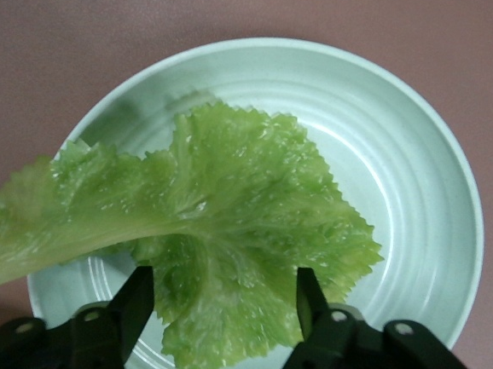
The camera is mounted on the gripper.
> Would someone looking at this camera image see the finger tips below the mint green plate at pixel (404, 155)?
yes
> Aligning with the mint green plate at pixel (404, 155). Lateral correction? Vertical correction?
right 82 millimetres and up 69 millimetres
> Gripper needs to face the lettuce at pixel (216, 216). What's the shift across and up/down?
left 1 millimetre and up 46 millimetres
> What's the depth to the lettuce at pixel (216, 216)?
roughly 133 millimetres
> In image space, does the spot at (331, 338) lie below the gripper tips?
yes
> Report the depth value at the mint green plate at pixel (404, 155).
roughly 149 millimetres
